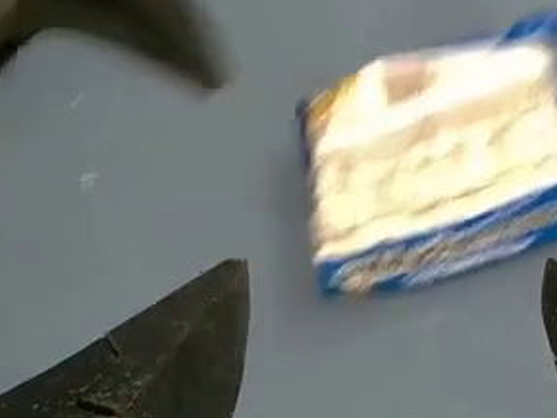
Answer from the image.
Question: whats closer to the camera the spot at <58, 124> or the spot at <247, 187>
Answer: The spot at <247, 187>

Question: whats closer to the camera the spot at <187, 376> or the spot at <480, 334>
Answer: The spot at <187, 376>

Question: whats closer to the camera the spot at <517, 193> or the spot at <218, 226>
Answer: The spot at <517, 193>

Question: From where this photo was taken, how far away is the spot at <345, 164>? No need to be exact.
Answer: Roughly 289mm

Question: how far away is the spot at <187, 376> from the spot at <517, 193>
No need to be exact.
Answer: Roughly 202mm

